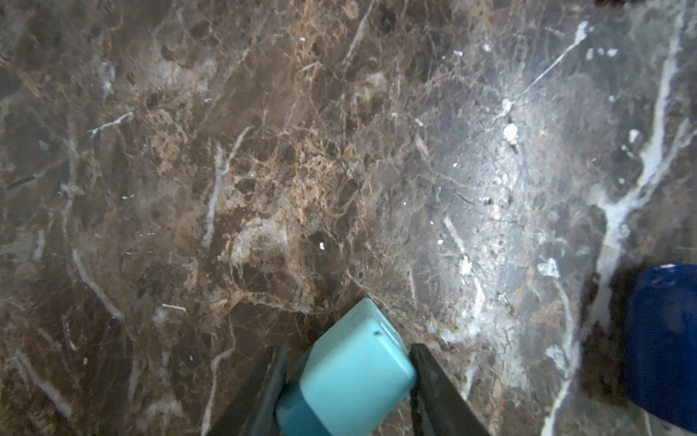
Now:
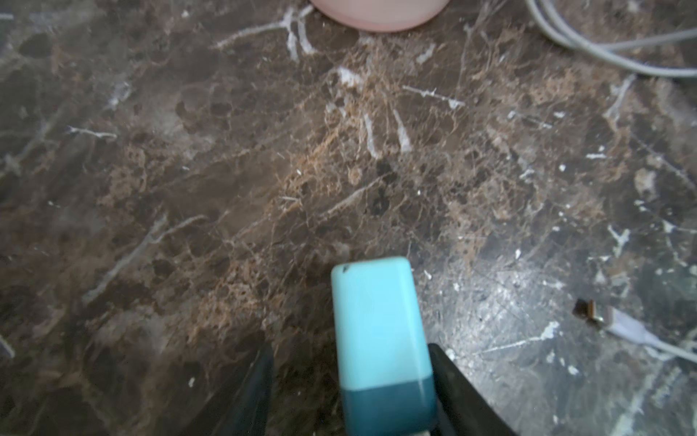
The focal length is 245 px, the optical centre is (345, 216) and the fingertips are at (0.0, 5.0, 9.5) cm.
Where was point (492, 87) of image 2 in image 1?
out of view
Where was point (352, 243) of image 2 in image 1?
[382, 69]
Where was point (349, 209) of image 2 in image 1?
[364, 42]
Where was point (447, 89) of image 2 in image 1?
out of view
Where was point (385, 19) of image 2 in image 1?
out of view
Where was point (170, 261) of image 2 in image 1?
[248, 177]
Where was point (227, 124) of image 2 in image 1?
[215, 39]
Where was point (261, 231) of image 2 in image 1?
[303, 108]
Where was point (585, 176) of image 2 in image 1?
out of view
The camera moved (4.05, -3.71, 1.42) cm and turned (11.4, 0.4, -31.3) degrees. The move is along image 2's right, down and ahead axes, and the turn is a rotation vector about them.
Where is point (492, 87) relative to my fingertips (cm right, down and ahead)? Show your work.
Match in image 1: out of view, so can't triangulate
Depth ≈ 13.5 cm
Right of the camera ≈ 8.1 cm
Down from the camera ≈ -6.7 cm
From the fingertips = (right, down, depth) - fingertips = (8.1, -6.7, 13.5) - (0.0, 5.0, 9.5) = (8.1, -11.7, 4.0) cm
If I closed now, would that point be between the fingertips? no
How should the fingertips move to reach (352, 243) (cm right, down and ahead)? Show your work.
Match in image 1: (382, 69)
Lens distortion: small, but non-square pixels can throw off triangulation
Depth ≈ 11.6 cm
Right of the camera = (x - centre x) × depth / focal length = (352 - 345) × 11.6 / 245 = 0.3 cm
Down from the camera = (y - centre y) × depth / focal length = (243 - 216) × 11.6 / 245 = 1.3 cm
From the fingertips = (right, down, depth) - fingertips = (0.3, 1.3, 11.6) - (0.0, 5.0, 9.5) = (0.3, -3.7, 2.1) cm
If I closed now, would that point be between the fingertips? no
